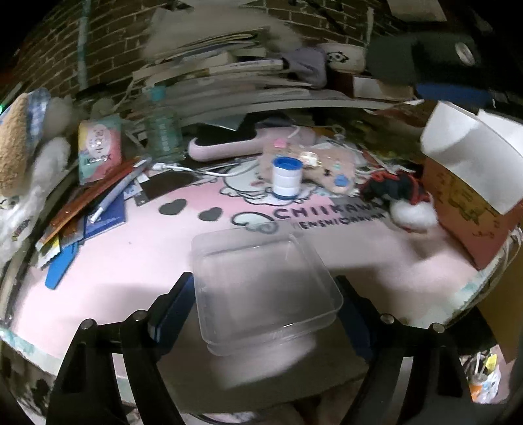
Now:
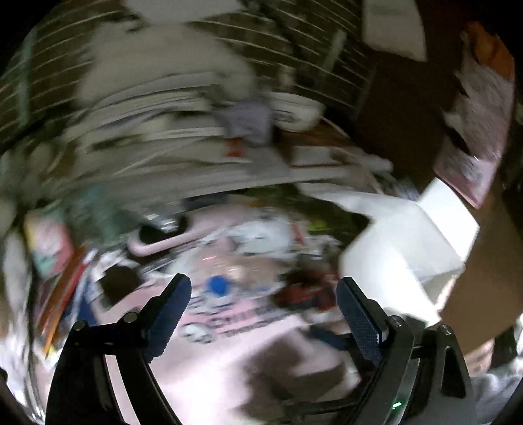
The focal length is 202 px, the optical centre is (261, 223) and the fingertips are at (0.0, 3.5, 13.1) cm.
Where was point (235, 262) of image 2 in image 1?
[306, 151]
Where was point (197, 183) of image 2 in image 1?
[263, 99]
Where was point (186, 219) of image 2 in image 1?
[251, 130]
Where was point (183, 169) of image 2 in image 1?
[249, 90]
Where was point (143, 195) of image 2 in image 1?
[207, 109]
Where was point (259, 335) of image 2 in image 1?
[340, 231]
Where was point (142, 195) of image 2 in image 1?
[206, 109]
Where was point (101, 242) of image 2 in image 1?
[157, 153]
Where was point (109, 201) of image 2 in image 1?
[170, 113]
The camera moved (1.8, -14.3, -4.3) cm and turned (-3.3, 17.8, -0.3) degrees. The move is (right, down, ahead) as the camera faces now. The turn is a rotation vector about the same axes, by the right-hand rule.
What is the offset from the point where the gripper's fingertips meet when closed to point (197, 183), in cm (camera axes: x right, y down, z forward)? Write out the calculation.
Match in image 1: (263, 99)
Lens distortion: too large to triangulate
Depth by eye ≈ 27.9 cm
Right of the camera ≈ -9.3 cm
Down from the camera ≈ -5.8 cm
Offset = (right, down, depth) - fingertips = (-9.3, -5.8, 27.9) - (0.0, 3.5, 13.1) = (-9.3, -9.3, 14.8) cm
Is that point where the fingertips would close? no
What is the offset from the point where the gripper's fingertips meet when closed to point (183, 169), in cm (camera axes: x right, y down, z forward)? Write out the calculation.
Match in image 1: (249, 90)
Lens distortion: too large to triangulate
Depth by eye ≈ 27.7 cm
Right of the camera ≈ -11.5 cm
Down from the camera ≈ -8.0 cm
Offset = (right, down, depth) - fingertips = (-11.5, -8.0, 27.7) - (0.0, 3.5, 13.1) = (-11.5, -11.5, 14.6) cm
Is that point where the fingertips would close? no
